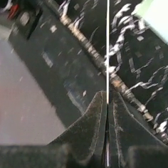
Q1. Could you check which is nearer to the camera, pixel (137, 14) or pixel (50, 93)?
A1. Pixel (137, 14)

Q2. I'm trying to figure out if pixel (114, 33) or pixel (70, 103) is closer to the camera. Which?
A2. Pixel (114, 33)

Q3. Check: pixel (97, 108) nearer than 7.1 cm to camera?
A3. No

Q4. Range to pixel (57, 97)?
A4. 46.8 cm

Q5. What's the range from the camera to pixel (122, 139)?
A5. 8.3 cm

